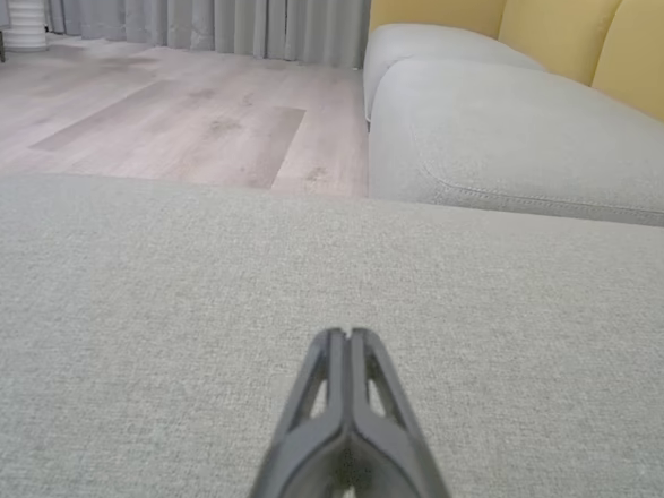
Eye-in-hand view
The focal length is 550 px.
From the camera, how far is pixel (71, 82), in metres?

2.44 metres or so.

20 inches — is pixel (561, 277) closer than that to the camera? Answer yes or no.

Yes

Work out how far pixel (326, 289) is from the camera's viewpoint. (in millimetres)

Somewhere near 309 millimetres.

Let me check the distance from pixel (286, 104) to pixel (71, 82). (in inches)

It's about 36 inches.

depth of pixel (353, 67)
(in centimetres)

Around 360 centimetres.

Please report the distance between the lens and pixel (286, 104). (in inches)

Somewhere near 96 inches.

